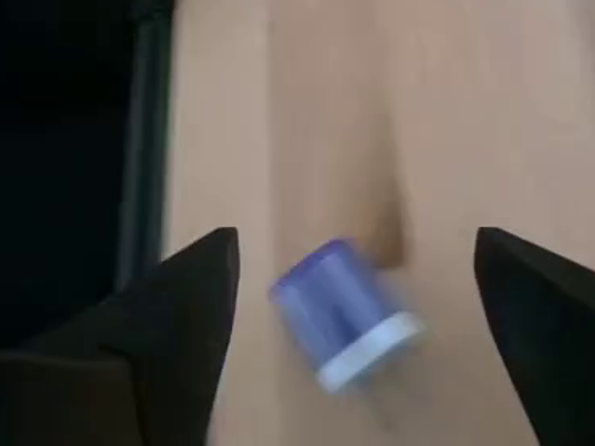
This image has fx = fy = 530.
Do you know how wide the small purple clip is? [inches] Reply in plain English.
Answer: Around 1 in, I'd say.
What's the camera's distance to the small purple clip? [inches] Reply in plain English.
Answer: Its depth is about 6 in.
